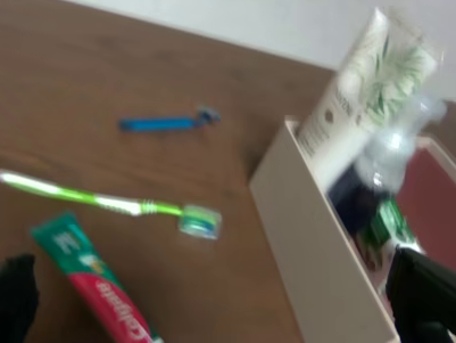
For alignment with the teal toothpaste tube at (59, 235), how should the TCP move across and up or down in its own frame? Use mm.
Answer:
left 111 / down 118
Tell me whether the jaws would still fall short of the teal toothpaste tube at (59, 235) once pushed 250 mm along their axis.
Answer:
no
